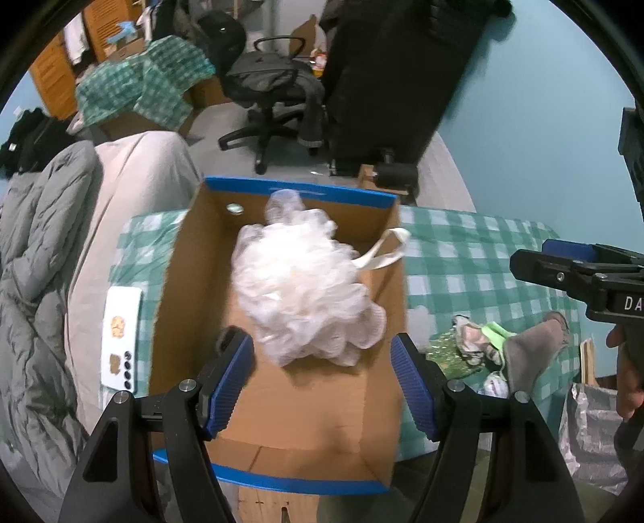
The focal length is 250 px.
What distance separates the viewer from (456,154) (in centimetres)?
84.1

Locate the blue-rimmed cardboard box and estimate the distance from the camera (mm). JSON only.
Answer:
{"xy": [193, 258], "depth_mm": 255}

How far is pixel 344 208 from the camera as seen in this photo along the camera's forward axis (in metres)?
0.281

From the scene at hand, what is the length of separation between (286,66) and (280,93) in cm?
14.7

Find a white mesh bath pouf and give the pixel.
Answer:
[302,290]

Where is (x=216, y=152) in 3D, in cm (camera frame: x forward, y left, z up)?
(130.2, 64.1, 73.8)

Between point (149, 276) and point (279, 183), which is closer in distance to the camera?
point (279, 183)

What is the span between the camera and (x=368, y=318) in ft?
0.801

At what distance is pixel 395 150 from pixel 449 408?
126.0 cm

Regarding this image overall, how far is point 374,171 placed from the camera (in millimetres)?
1130

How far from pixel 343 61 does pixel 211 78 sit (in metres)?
1.205

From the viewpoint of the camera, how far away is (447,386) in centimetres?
7.2

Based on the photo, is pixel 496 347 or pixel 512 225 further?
pixel 512 225

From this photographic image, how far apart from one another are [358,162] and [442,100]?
55.4 cm

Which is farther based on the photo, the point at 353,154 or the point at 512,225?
the point at 353,154

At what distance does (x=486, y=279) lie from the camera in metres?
0.361

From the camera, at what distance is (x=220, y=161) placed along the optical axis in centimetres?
127.3

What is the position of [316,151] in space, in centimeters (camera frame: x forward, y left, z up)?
(134.0, 2.3, 71.1)

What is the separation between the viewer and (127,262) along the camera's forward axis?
1.024ft
